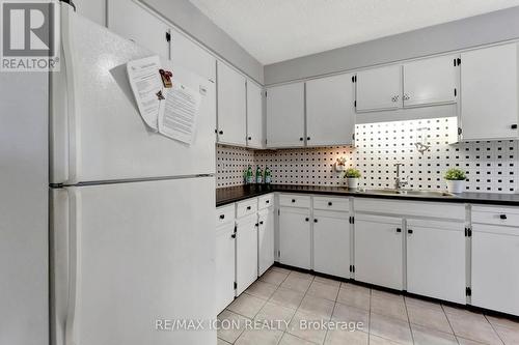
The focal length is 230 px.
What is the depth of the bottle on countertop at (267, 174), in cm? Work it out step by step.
Edges: (267, 166), (268, 184)
Actual span ≈ 25.2 cm
Apparent span = √((268 − 267)² + (184 − 166)²) = 18 px
Distance from the camera = focal length × actual span / apparent span = 230 × 25.2 / 18 = 322.0 cm
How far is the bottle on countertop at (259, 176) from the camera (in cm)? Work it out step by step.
Edges: (258, 165), (258, 184)
Actual span ≈ 27.9 cm
Apparent span = 184 − 165 = 19 px
Distance from the camera = focal length × actual span / apparent span = 230 × 27.9 / 19 = 337.7 cm
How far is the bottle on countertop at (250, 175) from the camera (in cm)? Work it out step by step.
Edges: (249, 165), (249, 184)
Actual span ≈ 26.4 cm
Apparent span = 184 − 165 = 19 px
Distance from the camera = focal length × actual span / apparent span = 230 × 26.4 / 19 = 319.6 cm
